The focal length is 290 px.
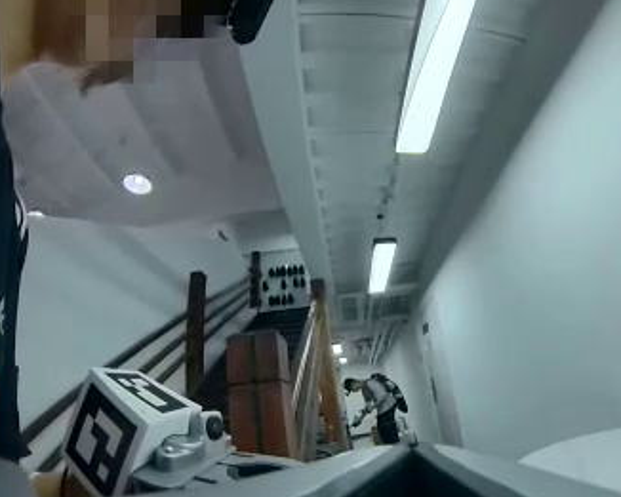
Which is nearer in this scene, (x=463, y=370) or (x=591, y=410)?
(x=591, y=410)

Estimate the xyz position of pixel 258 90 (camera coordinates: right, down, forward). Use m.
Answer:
(-0.273, -0.732, 1.355)

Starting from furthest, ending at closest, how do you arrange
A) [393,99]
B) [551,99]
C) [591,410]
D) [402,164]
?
1. [402,164]
2. [393,99]
3. [551,99]
4. [591,410]

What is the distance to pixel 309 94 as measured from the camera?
1.63 meters

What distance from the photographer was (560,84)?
2.950 feet

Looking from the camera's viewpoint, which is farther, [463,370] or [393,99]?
[463,370]

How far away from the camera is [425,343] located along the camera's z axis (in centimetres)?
342.3

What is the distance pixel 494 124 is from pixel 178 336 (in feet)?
10.98

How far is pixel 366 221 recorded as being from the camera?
2.73 meters

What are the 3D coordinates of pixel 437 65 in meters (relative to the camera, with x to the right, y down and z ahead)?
(0.458, -0.784, 1.042)

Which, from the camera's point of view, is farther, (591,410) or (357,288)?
(357,288)

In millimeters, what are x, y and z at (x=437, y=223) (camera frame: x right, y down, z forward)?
(1256, -288, 2731)

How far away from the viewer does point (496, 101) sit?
1.48 m

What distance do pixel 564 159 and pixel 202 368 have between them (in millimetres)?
3527

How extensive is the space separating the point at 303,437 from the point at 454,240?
198.7 cm

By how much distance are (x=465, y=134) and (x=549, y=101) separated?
2.543 ft

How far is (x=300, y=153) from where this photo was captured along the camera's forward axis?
5.623ft

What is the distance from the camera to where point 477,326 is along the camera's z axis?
189.2 centimetres

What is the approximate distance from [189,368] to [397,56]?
3.19 meters

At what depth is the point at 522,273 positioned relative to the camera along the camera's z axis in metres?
1.28

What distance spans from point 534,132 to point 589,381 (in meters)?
1.27

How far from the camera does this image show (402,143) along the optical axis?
1442 mm

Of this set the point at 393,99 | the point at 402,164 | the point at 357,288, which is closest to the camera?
the point at 393,99
